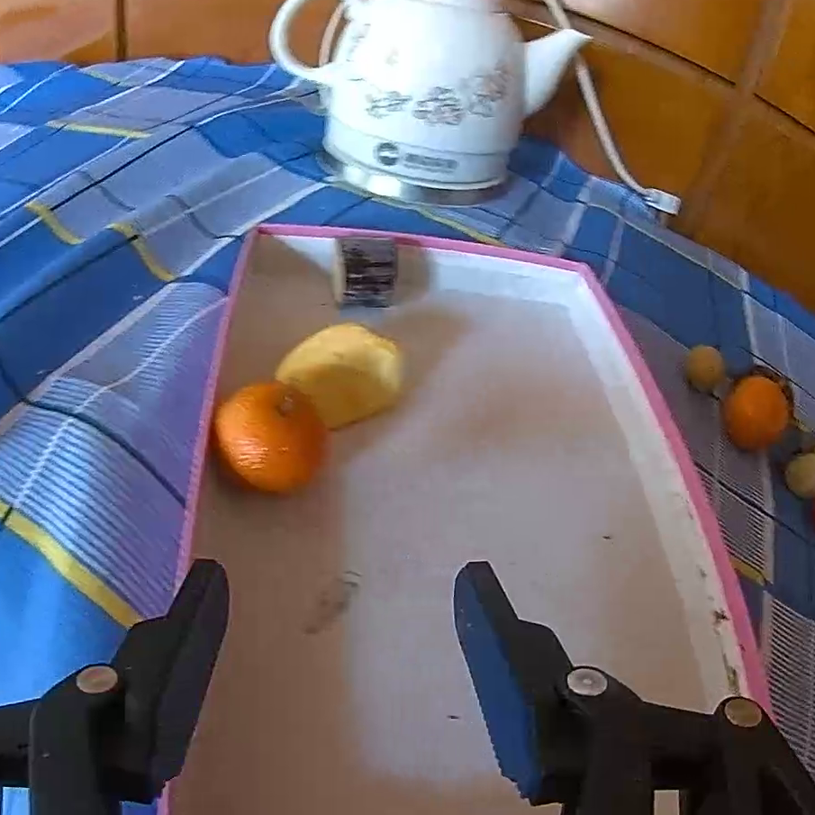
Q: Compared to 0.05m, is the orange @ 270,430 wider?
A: No.
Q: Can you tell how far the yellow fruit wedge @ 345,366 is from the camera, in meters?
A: Roughly 0.215m from the viewpoint.
